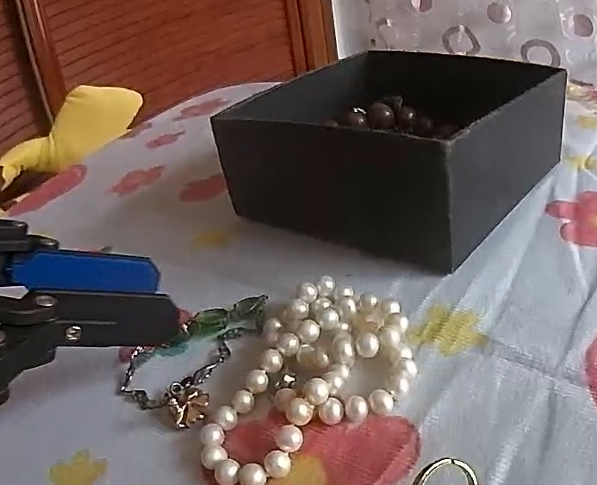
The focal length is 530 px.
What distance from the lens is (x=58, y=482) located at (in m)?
0.158

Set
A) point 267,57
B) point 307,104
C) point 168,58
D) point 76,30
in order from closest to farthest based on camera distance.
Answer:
1. point 307,104
2. point 76,30
3. point 168,58
4. point 267,57

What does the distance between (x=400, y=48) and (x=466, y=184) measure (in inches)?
87.64

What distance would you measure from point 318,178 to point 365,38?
227.2 centimetres

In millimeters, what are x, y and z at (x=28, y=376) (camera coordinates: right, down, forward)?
(-125, 50, 214)

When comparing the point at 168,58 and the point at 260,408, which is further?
the point at 168,58

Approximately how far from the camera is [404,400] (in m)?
0.154

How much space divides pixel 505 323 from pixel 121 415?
0.141 metres

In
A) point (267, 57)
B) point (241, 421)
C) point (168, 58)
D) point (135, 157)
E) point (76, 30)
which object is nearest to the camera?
point (241, 421)

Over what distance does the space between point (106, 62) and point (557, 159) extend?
35.90 inches

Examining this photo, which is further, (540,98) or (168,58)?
(168,58)

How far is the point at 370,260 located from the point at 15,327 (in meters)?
0.141

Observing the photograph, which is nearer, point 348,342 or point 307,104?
point 348,342

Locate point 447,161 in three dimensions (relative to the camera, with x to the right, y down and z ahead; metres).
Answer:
(0.049, -0.029, 0.175)

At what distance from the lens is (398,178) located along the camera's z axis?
192 mm

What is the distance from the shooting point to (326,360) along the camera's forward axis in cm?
16.2

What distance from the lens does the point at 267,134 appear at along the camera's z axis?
229 millimetres

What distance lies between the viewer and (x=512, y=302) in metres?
0.181

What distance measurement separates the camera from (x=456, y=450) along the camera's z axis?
13.4 centimetres

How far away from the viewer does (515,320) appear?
6.80 inches

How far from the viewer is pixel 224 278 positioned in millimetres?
235

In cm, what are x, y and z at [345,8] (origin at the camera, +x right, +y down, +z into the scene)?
(14.8, -108.2, 226.7)

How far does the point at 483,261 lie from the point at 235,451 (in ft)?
0.401
